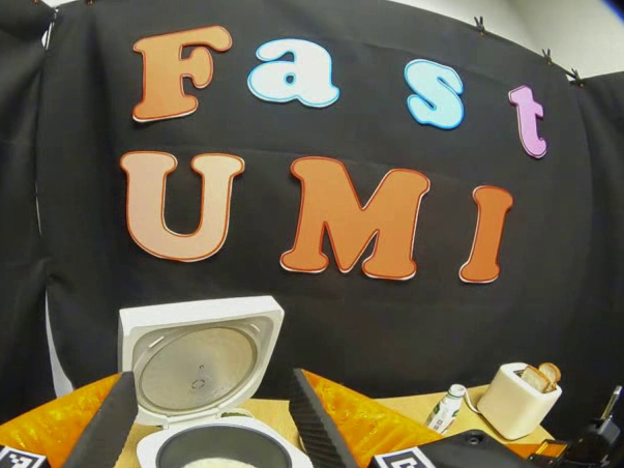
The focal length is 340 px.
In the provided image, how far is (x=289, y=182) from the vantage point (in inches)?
31.80

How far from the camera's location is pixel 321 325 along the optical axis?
855 millimetres

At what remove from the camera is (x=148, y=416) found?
36.9 centimetres

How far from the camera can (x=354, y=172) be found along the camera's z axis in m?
0.82

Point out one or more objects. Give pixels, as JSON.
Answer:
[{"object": "toaster", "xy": [518, 399]}]

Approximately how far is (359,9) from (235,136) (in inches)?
24.65

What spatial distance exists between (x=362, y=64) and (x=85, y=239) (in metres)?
0.98

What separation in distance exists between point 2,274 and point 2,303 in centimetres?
9.3

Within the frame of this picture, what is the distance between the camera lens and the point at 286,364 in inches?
33.66

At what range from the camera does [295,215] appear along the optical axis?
0.82m

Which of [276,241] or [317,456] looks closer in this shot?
[317,456]

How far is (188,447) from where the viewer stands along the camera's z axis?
0.41 m

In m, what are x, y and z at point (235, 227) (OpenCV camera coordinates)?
(-0.189, -0.019, 0.807)

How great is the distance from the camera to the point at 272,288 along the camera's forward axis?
833mm

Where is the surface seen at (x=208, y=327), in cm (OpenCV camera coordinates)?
(-12.5, 13.5, 38.4)

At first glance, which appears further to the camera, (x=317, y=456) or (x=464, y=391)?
(x=464, y=391)

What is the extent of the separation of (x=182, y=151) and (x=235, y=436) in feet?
2.43

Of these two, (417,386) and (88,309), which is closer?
(88,309)
